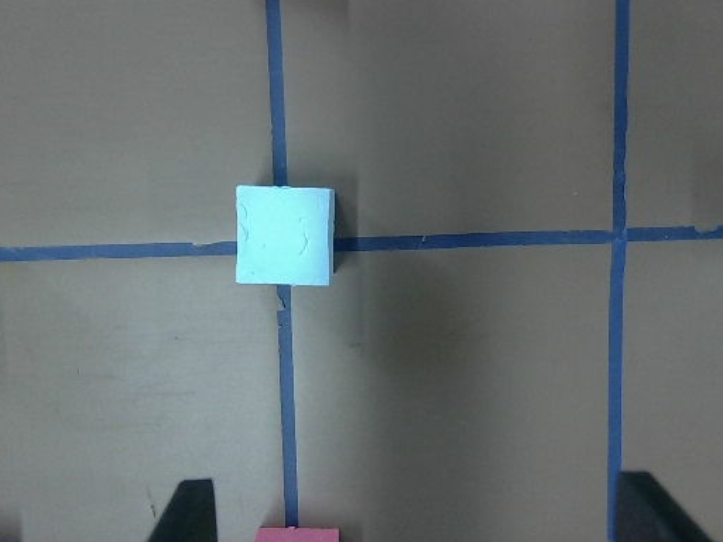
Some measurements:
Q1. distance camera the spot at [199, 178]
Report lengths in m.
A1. ~0.461 m

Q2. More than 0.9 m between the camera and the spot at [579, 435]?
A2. no

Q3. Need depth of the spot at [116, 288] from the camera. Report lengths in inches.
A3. ~18.5 in

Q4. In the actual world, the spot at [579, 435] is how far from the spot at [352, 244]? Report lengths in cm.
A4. ~21.8 cm

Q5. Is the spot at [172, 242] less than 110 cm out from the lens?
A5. yes

